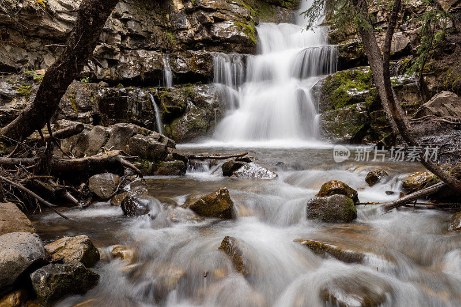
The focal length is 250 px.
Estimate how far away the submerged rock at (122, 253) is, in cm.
306.2
